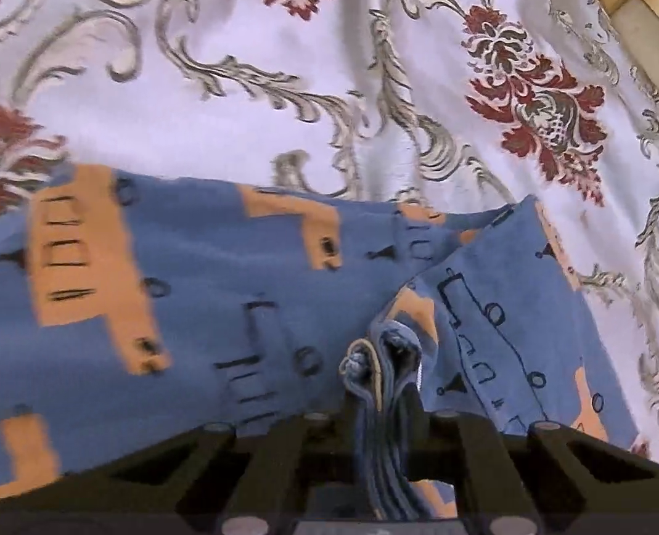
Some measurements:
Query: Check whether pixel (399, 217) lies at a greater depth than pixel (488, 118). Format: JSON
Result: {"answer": false}
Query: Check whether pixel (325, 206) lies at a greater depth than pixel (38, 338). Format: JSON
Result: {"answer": true}
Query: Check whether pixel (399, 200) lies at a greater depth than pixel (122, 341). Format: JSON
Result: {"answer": true}
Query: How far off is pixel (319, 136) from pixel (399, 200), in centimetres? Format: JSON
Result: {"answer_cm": 5.1}
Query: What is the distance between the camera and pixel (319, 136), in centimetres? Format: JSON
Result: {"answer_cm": 22.4}
